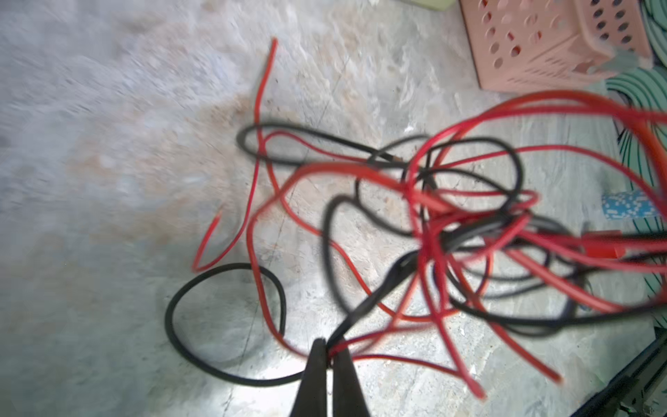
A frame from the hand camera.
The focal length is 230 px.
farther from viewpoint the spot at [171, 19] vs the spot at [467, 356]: the spot at [467, 356]
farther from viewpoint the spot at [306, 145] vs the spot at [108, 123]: the spot at [306, 145]
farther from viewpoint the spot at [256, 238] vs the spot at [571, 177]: the spot at [571, 177]
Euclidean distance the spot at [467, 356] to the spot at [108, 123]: 29 cm
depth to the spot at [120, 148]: 11 cm
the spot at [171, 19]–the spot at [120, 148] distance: 7 cm
